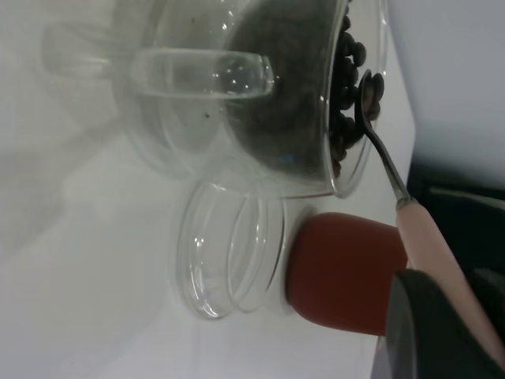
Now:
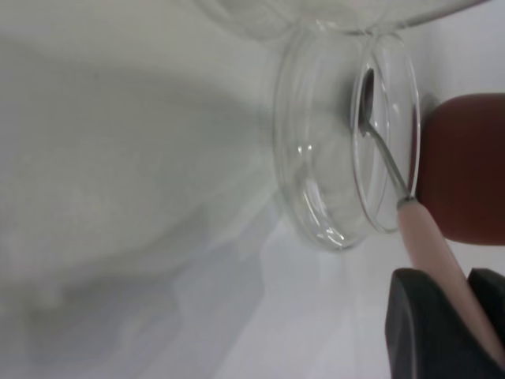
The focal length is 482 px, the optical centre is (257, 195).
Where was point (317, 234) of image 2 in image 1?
[197, 306]
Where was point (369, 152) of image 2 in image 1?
[247, 248]
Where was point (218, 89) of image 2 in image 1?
[145, 206]
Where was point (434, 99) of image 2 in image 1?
[308, 210]
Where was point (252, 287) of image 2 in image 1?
[139, 340]
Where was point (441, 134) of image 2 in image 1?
[305, 240]
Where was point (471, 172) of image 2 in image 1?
[319, 273]
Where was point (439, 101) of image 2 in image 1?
[313, 211]
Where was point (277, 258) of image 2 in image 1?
[162, 321]
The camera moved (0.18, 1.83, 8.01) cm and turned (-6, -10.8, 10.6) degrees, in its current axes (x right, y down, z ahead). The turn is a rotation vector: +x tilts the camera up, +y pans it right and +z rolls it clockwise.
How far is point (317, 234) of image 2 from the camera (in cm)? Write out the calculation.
In image 1: (197, 306)
Lens distortion: small
Corrected for the turn = (197, 306) rotated by (6, 10.8, -10.6) degrees = (304, 254)
Shift in y = 254 - 234 = 20 px
Pixels from centre = 254 - 195 = 59 px
Depth = (focal length * move down - pixels from centre * move ahead) / shift = (482 * 1.83 - 59 * 8.01) / 20 = (882.06 - 472.59) / 20 = 409.47 / 20 = 20.5 cm
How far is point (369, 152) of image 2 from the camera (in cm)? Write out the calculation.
In image 1: (247, 248)
Lens distortion: small
Corrected for the turn = (247, 248) rotated by (6, 10.8, -10.6) degrees = (343, 190)
Shift in y = 190 - 152 = 38 px
Pixels from centre = 190 - 195 = -5 px
Depth = (focal length * move down - pixels from centre * move ahead) / shift = (482 * 1.83 - (-5) * 8.01) / 38 = (882.06 - (-40.05)) / 38 = 922.11 / 38 = 24.3 cm
